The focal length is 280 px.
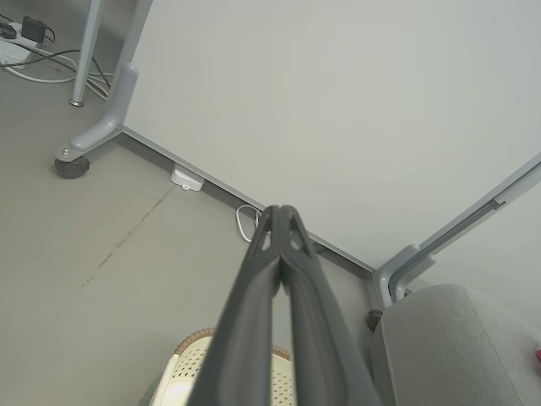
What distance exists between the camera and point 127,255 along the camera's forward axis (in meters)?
0.614

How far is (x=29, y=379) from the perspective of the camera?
405 millimetres

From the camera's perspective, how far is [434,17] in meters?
0.530

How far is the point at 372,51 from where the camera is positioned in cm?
58.4

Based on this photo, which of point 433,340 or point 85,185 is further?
point 85,185

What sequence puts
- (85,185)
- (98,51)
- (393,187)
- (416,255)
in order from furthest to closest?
1. (98,51)
2. (416,255)
3. (393,187)
4. (85,185)

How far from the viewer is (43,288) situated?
1.617ft

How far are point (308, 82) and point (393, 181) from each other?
0.357m

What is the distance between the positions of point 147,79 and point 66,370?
2.040 ft

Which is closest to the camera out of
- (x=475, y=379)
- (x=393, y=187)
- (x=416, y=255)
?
(x=475, y=379)

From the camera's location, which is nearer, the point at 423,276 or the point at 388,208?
the point at 388,208

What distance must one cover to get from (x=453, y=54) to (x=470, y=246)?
59.8cm

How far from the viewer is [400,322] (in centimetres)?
65.8

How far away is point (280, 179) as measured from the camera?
0.801m

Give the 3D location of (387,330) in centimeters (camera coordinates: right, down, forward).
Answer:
(29.5, 32.0, 68.0)

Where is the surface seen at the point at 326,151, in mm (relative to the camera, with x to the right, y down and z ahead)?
(153, -138, 733)

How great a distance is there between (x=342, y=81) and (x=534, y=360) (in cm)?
68.2

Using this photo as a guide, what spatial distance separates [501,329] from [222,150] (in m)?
0.758

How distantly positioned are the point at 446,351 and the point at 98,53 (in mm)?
1528

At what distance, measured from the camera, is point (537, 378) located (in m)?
0.434

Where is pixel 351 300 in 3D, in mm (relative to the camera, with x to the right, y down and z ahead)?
(270, 321, 899)

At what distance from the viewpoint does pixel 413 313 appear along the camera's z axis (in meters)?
0.640

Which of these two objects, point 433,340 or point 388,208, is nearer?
point 433,340
